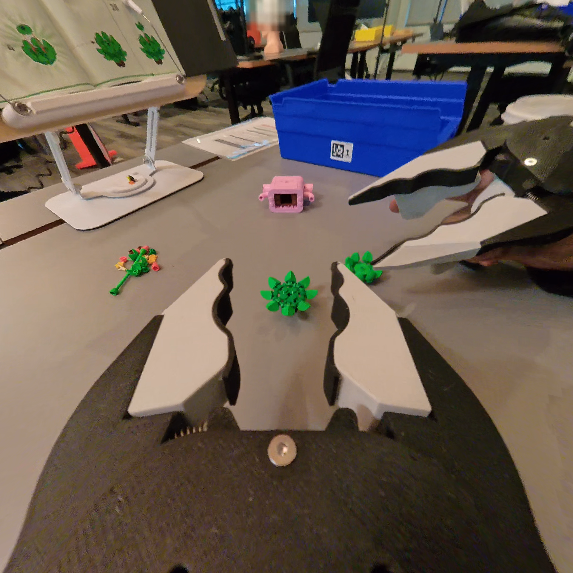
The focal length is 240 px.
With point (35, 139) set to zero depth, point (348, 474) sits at -278.4cm.
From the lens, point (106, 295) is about 25.1cm away.
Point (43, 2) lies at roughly 24.7cm from the camera.
